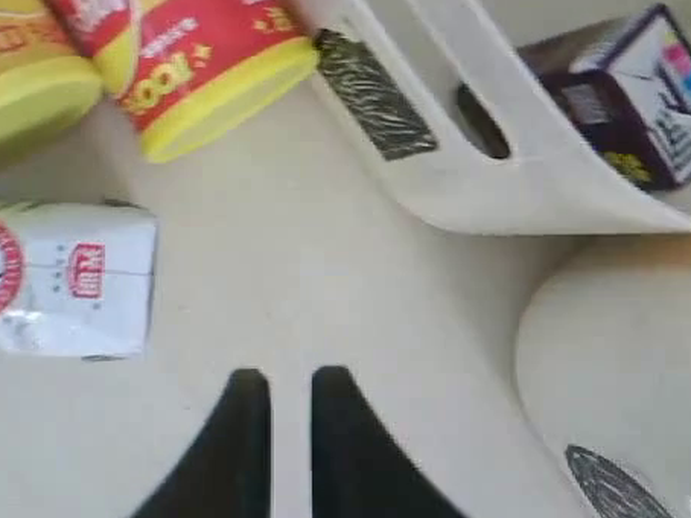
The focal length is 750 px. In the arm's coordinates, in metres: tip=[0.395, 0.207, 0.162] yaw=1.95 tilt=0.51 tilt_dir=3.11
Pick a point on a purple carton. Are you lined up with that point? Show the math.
Purple carton: at (635, 92)
Where the gripper would land: (187, 350)
Gap right in the image ≈ 0.124 m
Gap up in the image ≈ 0.085 m
Image right, in the arm's axes = (cos(yaw), sin(yaw)) = (cos(1.95), sin(1.95)) = (-0.370, 0.929)
Image up, in the arm's axes = (-sin(yaw), cos(yaw)) = (-0.929, -0.370)
Move = gap right × image right + gap up × image up = 0.124 × (-0.370, 0.929) + 0.085 × (-0.929, -0.370) = (-0.125, 0.084) m
Goal = tip + move = (0.395, 0.207) + (-0.125, 0.084) = (0.270, 0.291) m
Length of the move = √((-0.125)² + 0.084²) = 0.151 m
Lined up (within 0.02 m)? 0.151 ≥ 0.02, so no
